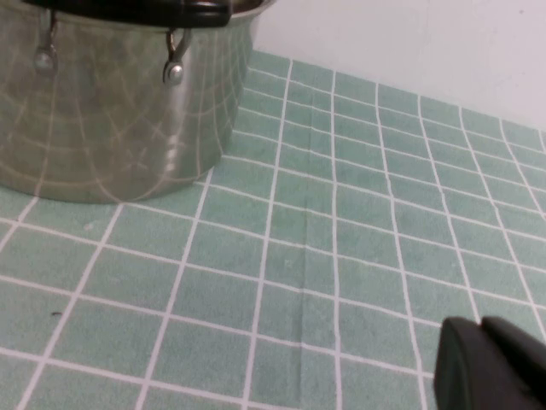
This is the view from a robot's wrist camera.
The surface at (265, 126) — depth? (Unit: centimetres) 44.6 cm or so.
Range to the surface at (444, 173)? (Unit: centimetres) Roughly 46.9 cm.
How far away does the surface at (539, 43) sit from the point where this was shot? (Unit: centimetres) The camera is 53.5 cm from the surface at (539, 43).
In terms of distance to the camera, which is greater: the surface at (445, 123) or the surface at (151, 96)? The surface at (445, 123), it's more distant.
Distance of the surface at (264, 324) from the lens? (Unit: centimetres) Around 28.9 cm.
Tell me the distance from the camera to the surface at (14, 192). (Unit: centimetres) The camera is 31.1 cm from the surface at (14, 192).
